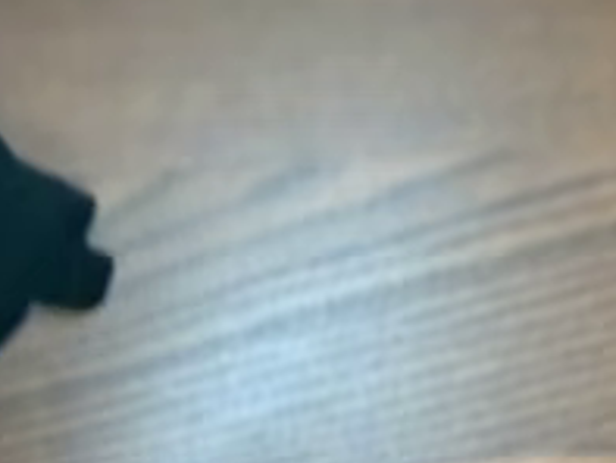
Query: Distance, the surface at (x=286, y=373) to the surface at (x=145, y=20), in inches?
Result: 5.6
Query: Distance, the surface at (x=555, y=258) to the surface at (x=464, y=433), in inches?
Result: 3.1
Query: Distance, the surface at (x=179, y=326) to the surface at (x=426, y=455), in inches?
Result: 4.0
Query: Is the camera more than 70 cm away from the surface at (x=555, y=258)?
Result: no
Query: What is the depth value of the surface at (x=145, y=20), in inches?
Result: 15.4
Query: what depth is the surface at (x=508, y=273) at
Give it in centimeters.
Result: 39.4
